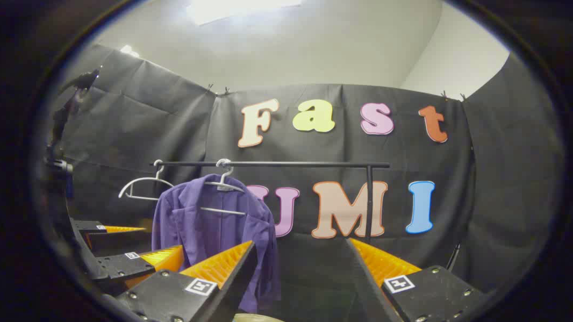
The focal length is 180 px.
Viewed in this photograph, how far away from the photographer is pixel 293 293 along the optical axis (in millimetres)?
647

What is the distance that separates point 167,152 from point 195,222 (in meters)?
0.599

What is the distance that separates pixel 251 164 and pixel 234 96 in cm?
90.8

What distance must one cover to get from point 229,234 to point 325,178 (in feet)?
1.702

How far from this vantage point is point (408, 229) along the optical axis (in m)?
0.608

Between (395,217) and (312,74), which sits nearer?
(395,217)

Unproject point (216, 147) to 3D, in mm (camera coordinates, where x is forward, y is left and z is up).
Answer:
(1037, 450, 106)

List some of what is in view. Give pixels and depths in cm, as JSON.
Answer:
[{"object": "jacket", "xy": [207, 226], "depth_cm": 48.0}]

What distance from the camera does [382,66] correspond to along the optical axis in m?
1.414

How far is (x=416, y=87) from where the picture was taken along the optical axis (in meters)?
1.187

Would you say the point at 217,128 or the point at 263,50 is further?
the point at 263,50

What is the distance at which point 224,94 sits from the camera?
124.2cm

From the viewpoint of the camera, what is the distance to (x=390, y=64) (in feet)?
4.431

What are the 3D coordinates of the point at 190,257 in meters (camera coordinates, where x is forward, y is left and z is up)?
(0.392, 0.309, -0.328)

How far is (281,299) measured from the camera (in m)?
0.644

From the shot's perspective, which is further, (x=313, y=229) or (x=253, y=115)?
(x=253, y=115)

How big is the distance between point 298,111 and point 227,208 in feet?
2.367

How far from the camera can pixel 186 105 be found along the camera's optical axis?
94.8 centimetres
